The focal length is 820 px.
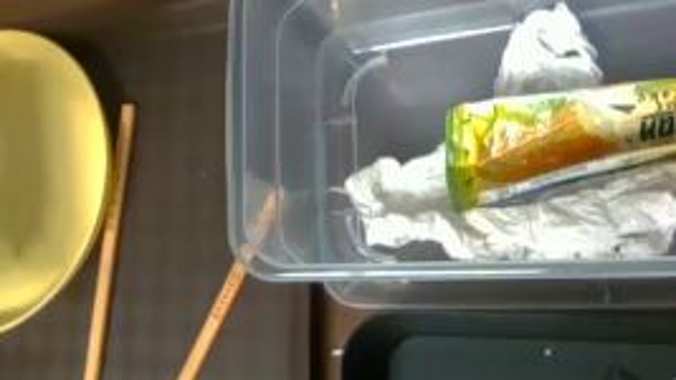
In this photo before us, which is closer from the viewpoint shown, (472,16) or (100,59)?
(472,16)

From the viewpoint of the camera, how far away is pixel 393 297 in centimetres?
39.0

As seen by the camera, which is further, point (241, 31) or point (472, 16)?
point (472, 16)

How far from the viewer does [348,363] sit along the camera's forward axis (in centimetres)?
39.1

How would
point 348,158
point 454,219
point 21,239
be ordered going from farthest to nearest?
point 21,239 > point 348,158 > point 454,219

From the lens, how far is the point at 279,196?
33.8 cm

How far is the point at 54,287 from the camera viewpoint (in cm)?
42.9

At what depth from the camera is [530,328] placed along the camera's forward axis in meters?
0.374

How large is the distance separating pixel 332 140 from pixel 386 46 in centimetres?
5.3

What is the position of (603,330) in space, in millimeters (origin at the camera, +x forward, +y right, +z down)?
(366, 105, 56)

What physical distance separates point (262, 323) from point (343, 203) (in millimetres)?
75

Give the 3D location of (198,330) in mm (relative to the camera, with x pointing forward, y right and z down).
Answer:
(417, -71, 71)

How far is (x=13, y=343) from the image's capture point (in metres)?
0.449

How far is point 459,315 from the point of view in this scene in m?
0.382

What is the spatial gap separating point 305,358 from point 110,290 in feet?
0.380

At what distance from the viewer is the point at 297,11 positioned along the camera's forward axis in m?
0.358

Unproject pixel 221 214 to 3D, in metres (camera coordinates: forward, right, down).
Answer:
(0.426, -0.061, 0.012)

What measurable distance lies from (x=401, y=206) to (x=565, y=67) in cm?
9.0

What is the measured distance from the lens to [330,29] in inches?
15.16

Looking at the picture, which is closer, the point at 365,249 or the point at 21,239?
the point at 365,249

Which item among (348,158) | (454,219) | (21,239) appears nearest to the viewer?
(454,219)

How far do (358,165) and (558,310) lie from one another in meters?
0.105

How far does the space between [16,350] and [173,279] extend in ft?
0.351
